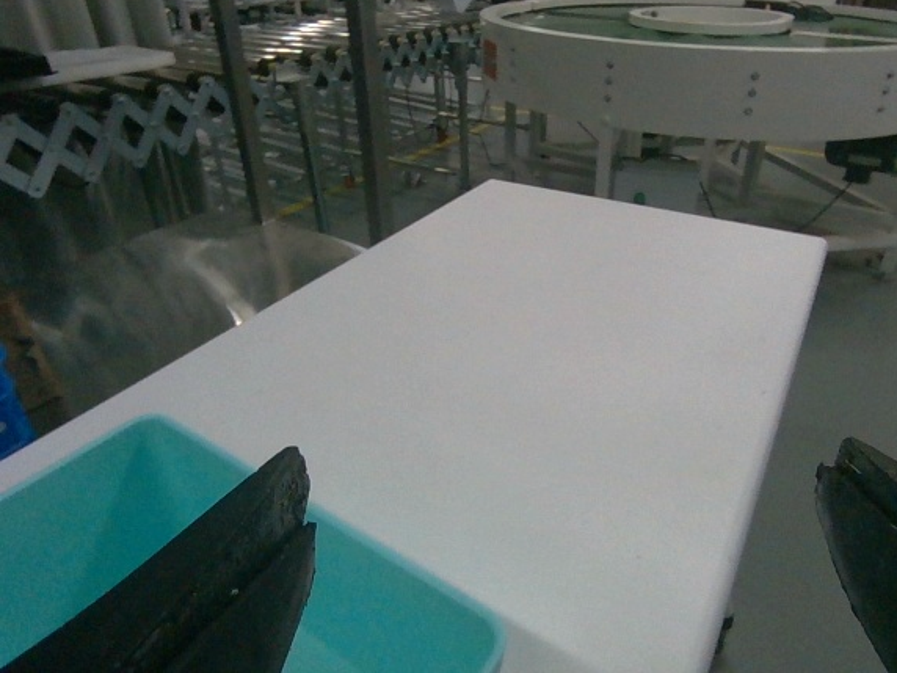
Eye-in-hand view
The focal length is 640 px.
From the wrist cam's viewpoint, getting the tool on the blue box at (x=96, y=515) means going down.
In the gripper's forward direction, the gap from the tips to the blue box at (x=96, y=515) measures 6.0 inches.
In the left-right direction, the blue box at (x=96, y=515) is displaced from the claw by 8.8 inches to the left.
